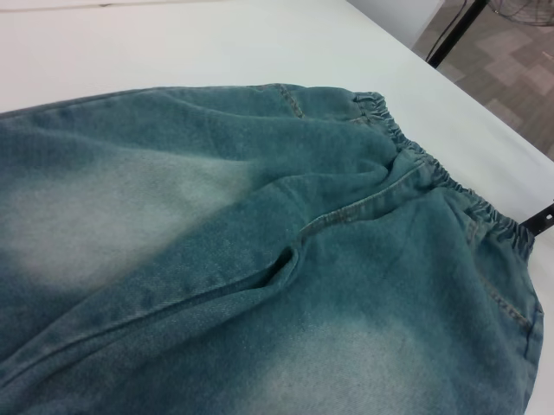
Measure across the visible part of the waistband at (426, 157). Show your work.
Real span: about 22.5 cm
Opposite edges: (357, 93), (531, 253)
Span in the image = sqrt((531 - 357)^2 + (253 - 93)^2) = 236 px
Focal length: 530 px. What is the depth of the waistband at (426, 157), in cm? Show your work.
Distance from the camera = focal length * real span / span in the image = 530 * 22.5 / 236 = 50.5 cm
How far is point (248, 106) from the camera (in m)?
0.459
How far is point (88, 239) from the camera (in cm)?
29.8
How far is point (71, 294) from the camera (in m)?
0.270
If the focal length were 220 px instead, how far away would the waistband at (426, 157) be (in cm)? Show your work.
Distance from the camera = focal length * real span / span in the image = 220 * 22.5 / 236 = 21.0 cm
